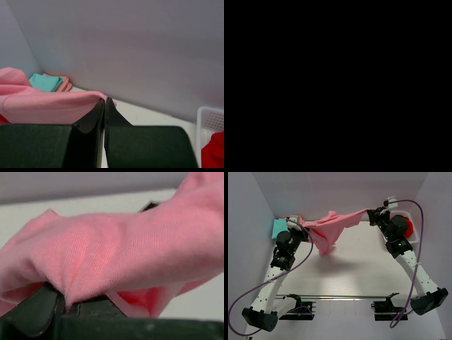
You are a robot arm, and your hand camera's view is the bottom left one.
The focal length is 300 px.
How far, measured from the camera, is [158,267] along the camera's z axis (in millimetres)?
117

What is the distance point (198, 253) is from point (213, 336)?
89 millimetres

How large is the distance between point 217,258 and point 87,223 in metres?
0.054

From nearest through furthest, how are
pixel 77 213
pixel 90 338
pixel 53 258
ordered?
pixel 90 338 → pixel 53 258 → pixel 77 213

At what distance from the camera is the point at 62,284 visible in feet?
0.348

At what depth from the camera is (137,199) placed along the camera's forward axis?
0.745 metres

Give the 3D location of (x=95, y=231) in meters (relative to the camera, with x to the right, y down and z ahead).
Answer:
(-0.007, -0.010, 0.122)

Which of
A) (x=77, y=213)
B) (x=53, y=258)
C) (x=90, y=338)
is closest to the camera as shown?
(x=90, y=338)

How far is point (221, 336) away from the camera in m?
0.035

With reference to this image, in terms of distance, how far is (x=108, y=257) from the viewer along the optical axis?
0.116 m

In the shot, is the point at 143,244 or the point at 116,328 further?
the point at 143,244

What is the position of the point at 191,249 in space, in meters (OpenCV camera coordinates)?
(0.031, -0.003, 0.119)

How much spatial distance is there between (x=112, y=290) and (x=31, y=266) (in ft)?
0.113

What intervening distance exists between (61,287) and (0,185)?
58.0cm

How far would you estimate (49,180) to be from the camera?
648 mm

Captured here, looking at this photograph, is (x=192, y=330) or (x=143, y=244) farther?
(x=143, y=244)

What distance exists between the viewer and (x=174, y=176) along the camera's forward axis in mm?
776

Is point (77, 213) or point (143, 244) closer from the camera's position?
point (143, 244)

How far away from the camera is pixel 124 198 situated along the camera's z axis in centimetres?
73.8

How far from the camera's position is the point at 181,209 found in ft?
0.427

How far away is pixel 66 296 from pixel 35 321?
0.075ft

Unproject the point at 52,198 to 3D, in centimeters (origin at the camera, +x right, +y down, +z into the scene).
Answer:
(-14.2, -13.8, 69.3)

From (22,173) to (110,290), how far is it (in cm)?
56.4
